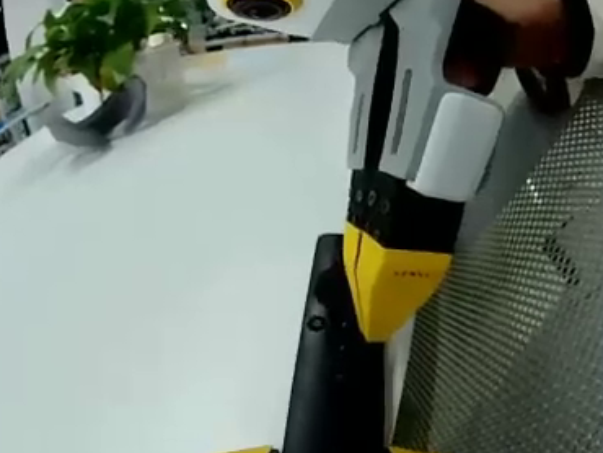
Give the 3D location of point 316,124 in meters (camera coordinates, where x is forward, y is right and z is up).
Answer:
(0.402, 0.017, 0.123)

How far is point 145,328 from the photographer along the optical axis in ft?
0.583

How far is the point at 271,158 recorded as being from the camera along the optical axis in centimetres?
33.2

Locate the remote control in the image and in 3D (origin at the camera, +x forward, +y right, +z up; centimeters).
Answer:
(330, 396), at (11.1, 0.9, -6.0)

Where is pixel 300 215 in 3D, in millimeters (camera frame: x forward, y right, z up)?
(248, -1, 8)

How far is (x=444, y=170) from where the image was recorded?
0.085 metres

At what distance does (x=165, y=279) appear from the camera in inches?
8.24

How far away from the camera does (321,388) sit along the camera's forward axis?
114 millimetres

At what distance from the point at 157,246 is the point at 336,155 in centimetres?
18.3

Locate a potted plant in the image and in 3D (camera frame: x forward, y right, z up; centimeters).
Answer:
(108,39), at (43.1, -31.3, 30.9)

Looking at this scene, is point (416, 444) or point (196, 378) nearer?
point (416, 444)

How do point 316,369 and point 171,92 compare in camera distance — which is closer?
point 316,369

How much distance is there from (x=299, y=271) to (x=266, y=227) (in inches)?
2.04

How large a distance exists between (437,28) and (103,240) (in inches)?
10.88

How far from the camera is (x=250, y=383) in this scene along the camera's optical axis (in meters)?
0.146

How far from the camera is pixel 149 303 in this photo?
0.633 feet

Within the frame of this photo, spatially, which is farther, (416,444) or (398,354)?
(398,354)

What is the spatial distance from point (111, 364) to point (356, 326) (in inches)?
5.30

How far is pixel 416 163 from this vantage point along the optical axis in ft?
0.289
